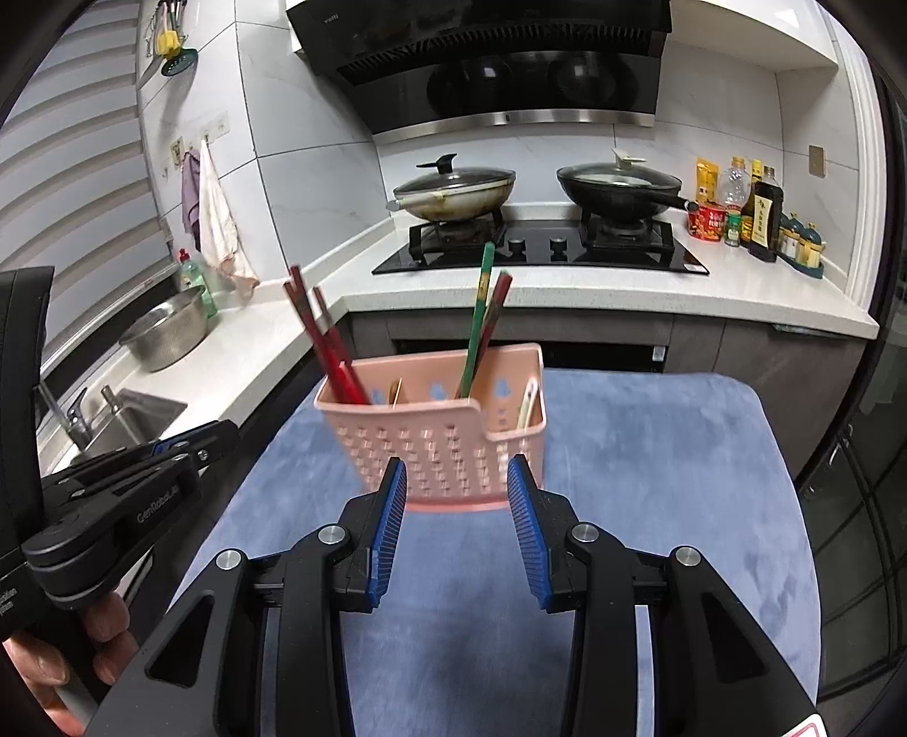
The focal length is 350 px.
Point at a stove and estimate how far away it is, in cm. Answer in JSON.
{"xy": [587, 241], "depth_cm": 74.7}
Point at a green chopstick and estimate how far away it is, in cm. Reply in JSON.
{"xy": [464, 387], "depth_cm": 28.3}
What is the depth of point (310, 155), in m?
0.72
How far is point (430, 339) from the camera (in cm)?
75.4
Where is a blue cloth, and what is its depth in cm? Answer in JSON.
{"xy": [669, 461], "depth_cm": 33.2}
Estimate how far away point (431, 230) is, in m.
0.92
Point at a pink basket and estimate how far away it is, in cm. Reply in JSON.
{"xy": [454, 446], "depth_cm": 27.9}
